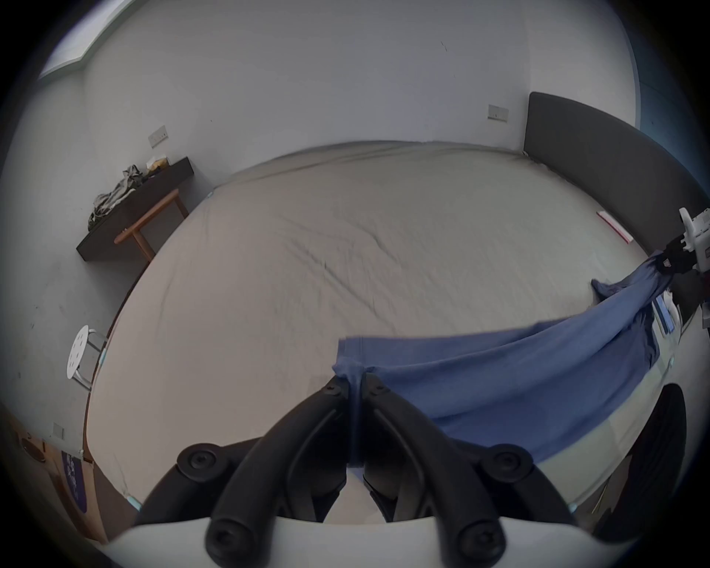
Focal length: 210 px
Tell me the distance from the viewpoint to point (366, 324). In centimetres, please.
Roughly 27.9cm.
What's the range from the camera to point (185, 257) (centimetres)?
46.4cm.
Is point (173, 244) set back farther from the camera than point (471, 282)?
Yes
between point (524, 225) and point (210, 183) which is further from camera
It would be point (210, 183).
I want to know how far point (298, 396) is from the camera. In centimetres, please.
Roughly 22.1cm.
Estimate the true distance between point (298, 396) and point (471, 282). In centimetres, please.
Straight line: 30.1cm.
